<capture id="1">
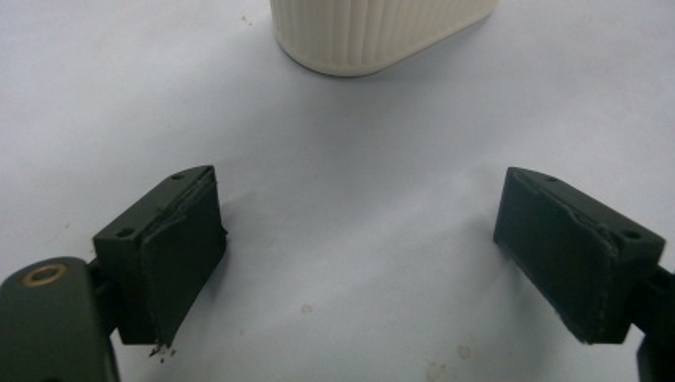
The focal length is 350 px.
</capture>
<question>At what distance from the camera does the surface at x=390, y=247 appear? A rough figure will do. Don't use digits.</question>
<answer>Ten centimetres</answer>
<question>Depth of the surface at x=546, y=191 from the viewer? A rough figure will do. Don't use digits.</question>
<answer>Seven centimetres</answer>
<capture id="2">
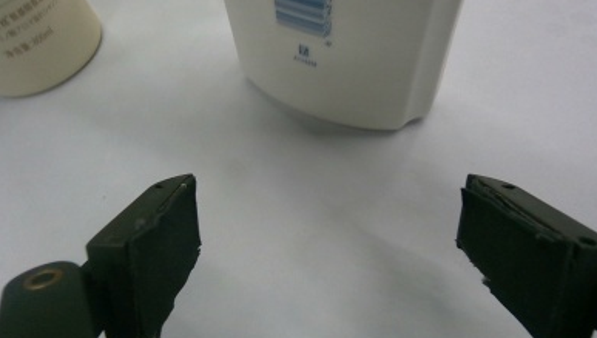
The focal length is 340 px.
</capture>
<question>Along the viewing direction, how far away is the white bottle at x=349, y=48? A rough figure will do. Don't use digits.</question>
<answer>Twelve centimetres</answer>
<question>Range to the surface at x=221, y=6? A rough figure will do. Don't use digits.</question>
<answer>Twenty-one centimetres</answer>
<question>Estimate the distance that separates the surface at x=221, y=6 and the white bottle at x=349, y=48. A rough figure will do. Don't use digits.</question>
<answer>Twelve centimetres</answer>
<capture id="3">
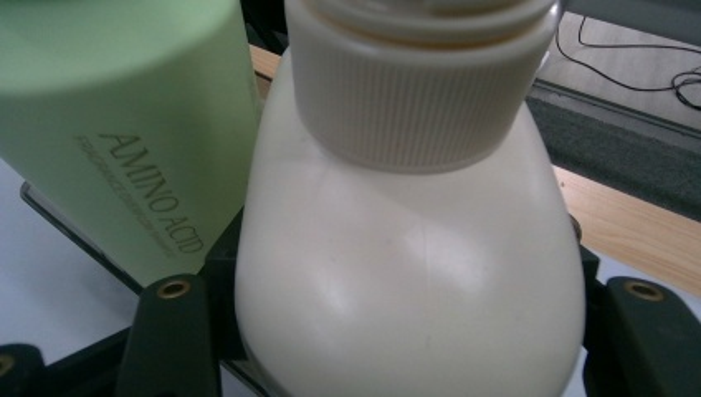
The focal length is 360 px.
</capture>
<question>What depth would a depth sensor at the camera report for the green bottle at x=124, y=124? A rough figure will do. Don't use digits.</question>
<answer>Nine centimetres</answer>
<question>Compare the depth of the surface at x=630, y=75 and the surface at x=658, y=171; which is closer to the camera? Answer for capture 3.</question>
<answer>The surface at x=658, y=171</answer>
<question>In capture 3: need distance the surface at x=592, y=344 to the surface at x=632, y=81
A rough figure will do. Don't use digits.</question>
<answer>One hundred eighty-three centimetres</answer>
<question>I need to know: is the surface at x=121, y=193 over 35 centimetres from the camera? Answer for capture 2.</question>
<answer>No</answer>
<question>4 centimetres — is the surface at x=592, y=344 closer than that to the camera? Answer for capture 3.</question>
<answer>No</answer>
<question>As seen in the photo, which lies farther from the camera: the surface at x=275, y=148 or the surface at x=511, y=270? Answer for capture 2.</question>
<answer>The surface at x=275, y=148</answer>
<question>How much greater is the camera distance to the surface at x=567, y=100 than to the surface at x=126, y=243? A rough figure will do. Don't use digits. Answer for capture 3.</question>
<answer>One hundred twenty-five centimetres</answer>
